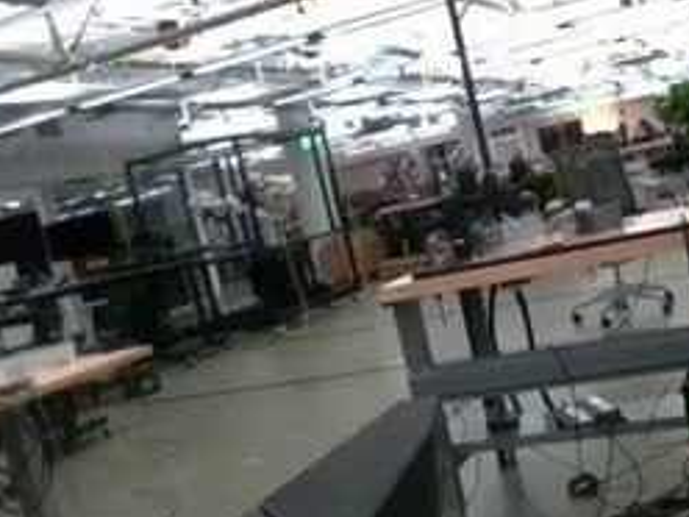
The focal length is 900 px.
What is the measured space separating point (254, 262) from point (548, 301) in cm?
246.5

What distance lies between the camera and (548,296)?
3012 millimetres

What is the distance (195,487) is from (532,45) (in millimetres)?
2067

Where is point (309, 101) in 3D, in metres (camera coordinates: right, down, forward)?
(-0.165, -0.851, 4.987)

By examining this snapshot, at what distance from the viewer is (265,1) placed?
15.236 ft

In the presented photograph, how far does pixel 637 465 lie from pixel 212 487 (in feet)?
5.021

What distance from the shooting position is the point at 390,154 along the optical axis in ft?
16.340

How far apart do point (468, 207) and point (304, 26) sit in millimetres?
2513

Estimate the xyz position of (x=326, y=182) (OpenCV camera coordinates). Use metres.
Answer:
(-0.076, -0.418, 5.016)

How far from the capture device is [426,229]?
9.021 feet

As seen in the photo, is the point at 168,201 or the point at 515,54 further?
the point at 168,201

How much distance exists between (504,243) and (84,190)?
10.364ft

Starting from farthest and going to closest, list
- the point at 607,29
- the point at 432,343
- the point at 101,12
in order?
the point at 101,12, the point at 607,29, the point at 432,343

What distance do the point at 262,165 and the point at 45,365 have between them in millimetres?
2460

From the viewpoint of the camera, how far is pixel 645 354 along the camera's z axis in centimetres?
228.1

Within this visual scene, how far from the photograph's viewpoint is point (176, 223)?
199.62 inches

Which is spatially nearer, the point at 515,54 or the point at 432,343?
the point at 432,343

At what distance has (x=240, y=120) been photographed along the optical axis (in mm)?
5123

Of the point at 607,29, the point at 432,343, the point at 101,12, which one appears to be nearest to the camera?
the point at 432,343

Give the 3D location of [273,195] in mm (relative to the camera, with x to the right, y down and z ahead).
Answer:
(-363, -345, 5102)

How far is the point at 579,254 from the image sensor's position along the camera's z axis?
79.02 inches

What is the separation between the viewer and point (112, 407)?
494.7cm

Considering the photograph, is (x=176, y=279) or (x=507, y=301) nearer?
(x=507, y=301)
